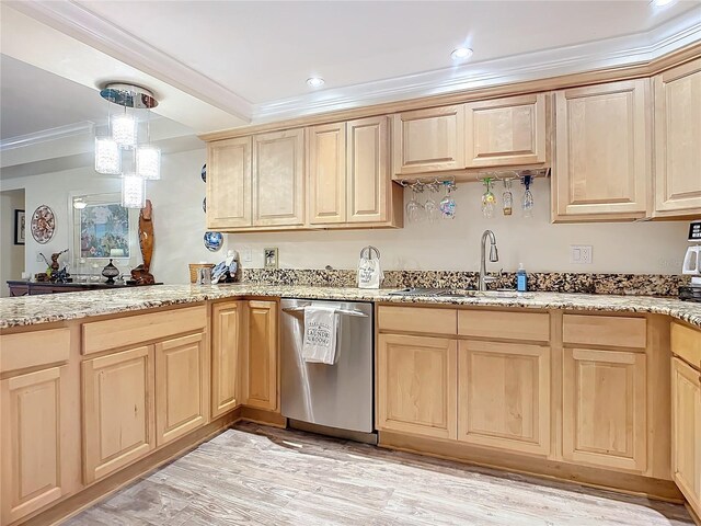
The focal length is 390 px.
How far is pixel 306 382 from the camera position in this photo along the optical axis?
8.39 feet

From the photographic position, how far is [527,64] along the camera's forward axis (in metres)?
2.30

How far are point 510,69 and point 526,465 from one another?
7.41 ft

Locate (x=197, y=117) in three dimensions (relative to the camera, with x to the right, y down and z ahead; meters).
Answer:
(-1.14, -1.08, 2.93)

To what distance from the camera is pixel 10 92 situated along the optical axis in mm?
3008

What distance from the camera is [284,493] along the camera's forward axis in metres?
1.92

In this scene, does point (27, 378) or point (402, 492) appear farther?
point (402, 492)

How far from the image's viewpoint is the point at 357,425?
7.94 feet

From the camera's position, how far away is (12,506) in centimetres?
148

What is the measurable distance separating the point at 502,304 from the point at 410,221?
1.06 m

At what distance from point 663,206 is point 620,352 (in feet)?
2.71

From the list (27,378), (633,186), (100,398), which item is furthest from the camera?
(633,186)

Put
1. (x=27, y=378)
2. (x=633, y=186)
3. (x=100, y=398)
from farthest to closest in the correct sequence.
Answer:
(x=633, y=186) > (x=100, y=398) > (x=27, y=378)

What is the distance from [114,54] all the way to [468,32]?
1.86 meters

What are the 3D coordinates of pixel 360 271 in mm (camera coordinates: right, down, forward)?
(75, 59, 2838)

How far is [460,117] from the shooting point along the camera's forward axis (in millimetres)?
2471

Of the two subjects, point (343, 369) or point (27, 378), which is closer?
point (27, 378)

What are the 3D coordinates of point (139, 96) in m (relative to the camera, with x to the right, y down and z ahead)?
(-1.34, -1.06, 2.50)

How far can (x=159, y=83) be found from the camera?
2.37 m

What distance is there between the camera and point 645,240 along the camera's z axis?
2.38 metres

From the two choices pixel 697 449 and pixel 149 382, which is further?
pixel 149 382

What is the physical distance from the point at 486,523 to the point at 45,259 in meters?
5.76

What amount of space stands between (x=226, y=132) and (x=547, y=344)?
110 inches
